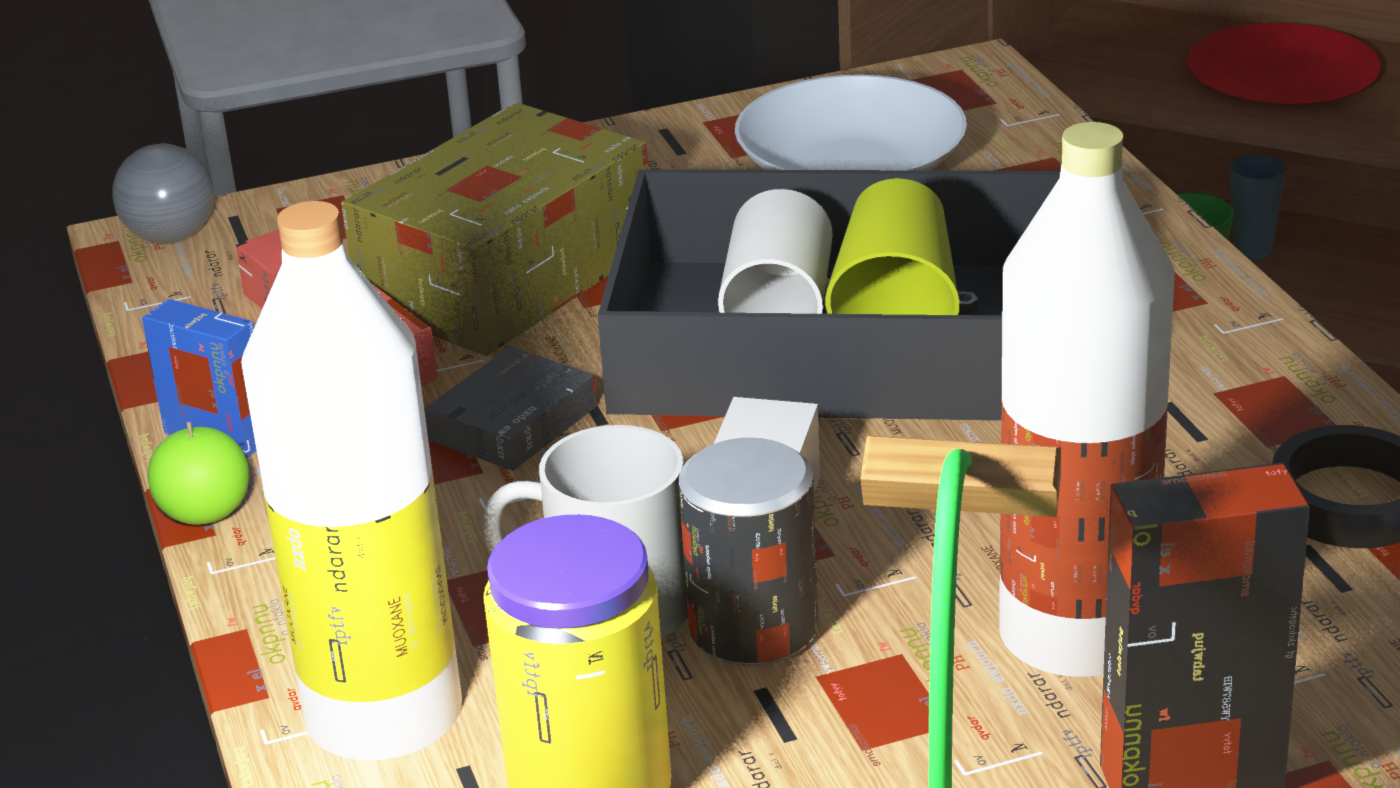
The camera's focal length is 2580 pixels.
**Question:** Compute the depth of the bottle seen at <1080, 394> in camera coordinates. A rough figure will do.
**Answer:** 1.3 meters

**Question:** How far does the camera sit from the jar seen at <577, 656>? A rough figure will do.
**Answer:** 1.3 meters

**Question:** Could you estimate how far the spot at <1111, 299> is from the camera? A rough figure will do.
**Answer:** 1.3 meters

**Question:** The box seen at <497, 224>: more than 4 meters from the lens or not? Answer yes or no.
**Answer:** no

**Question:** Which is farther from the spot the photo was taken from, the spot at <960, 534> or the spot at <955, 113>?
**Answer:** the spot at <955, 113>

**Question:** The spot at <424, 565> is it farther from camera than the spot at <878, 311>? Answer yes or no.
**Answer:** no

